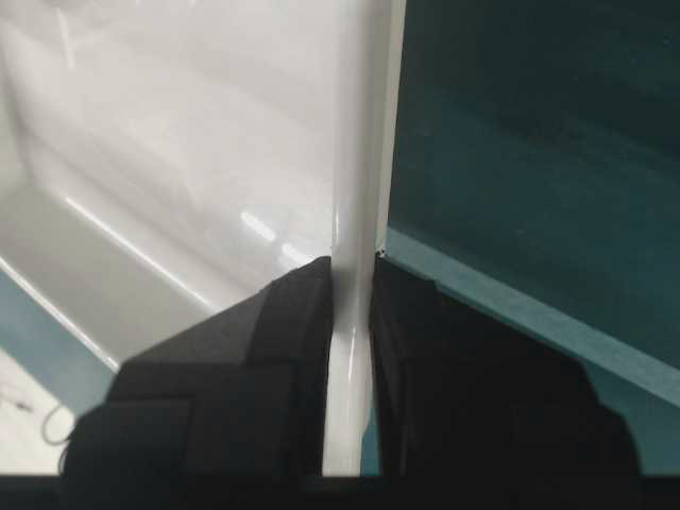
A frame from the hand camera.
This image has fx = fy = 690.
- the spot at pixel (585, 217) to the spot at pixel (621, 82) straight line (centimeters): 4.0
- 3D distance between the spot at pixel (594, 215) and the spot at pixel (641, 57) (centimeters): 4.5
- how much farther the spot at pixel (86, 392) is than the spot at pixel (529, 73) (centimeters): 35.3
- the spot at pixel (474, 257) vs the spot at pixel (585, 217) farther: spot at pixel (474, 257)
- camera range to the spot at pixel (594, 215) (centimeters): 20.0
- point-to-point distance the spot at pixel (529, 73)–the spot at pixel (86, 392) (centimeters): 46.2
